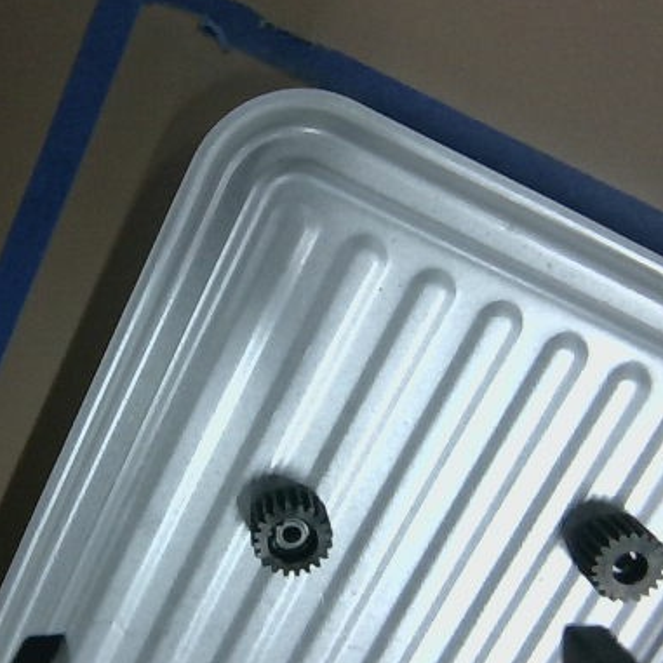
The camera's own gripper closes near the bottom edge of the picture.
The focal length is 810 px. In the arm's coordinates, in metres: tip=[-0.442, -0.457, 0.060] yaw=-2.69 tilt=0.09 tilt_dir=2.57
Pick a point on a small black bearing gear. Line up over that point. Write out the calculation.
Small black bearing gear: pixel (291, 531)
Going straight down, the gripper lands at: (285, 533)
Gap right in the image ≈ 0.002 m
Gap up in the image ≈ -0.001 m
Image right, in the arm's axes = (cos(yaw), sin(yaw)) = (cos(-2.69), sin(-2.69)) = (-0.900, -0.436)
Image up, in the arm's axes = (-sin(yaw), cos(yaw)) = (0.436, -0.900)
Move = gap right × image right + gap up × image up = 0.002 × (-0.900, -0.436) + (-0.001) × (0.436, -0.900) = (-0.002, 0.000) m
New position = tip + move = (-0.442, -0.457) + (-0.002, 0.000) = (-0.444, -0.457) m
Distance to move = √((-0.002)² + 0.000²) = 0.002 m
Lined up before moving (within 0.02 m)? 0.002 < 0.02, so yes
